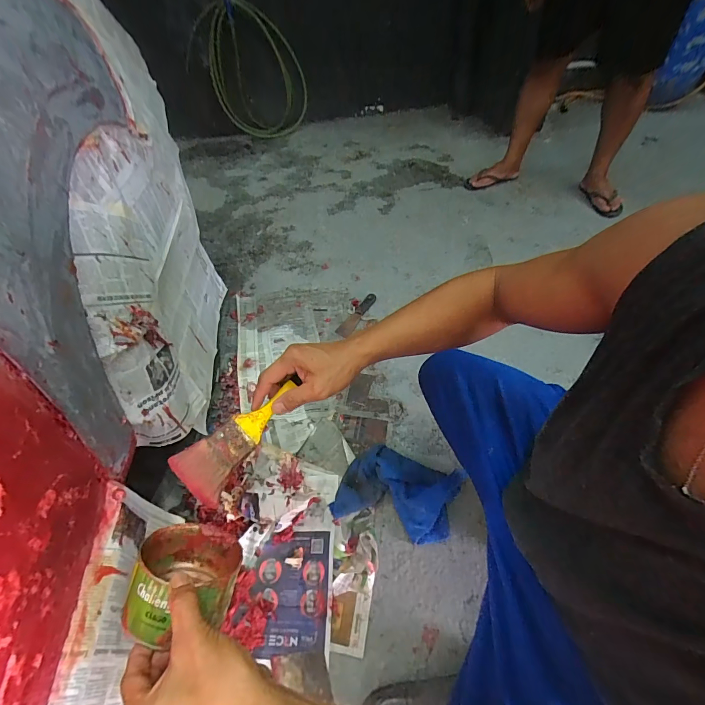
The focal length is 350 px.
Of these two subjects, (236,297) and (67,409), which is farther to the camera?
(236,297)

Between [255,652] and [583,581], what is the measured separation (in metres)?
0.657

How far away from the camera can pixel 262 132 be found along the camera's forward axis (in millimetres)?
2469

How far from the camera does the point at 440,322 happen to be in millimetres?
438

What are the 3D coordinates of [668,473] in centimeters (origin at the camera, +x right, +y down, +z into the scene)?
(17.4, 6.7, 19.5)

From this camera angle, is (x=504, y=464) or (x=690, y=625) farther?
(x=504, y=464)

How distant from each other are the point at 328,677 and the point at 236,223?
163.9 centimetres

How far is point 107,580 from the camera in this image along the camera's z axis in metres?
0.494

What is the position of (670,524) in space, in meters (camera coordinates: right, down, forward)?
(0.172, 0.094, 0.191)

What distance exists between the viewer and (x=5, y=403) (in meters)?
0.377

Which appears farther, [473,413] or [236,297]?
[236,297]

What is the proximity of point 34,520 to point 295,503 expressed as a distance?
0.436m

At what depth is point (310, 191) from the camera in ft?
5.984

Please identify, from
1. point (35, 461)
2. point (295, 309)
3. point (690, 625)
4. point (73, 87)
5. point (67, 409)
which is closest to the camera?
point (690, 625)

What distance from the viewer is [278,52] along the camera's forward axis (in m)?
2.197

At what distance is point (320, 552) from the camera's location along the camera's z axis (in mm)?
740

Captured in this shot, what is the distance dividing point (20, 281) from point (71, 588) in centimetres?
38.1

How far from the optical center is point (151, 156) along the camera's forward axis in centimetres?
83.4

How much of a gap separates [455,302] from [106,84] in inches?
32.16

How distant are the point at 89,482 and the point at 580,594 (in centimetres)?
58.7

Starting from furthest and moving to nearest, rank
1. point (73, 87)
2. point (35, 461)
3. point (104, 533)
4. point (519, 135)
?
1. point (519, 135)
2. point (73, 87)
3. point (104, 533)
4. point (35, 461)

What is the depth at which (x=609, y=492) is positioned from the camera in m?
0.240

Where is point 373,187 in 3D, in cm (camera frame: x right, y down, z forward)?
(10.7, -85.9, 183.6)
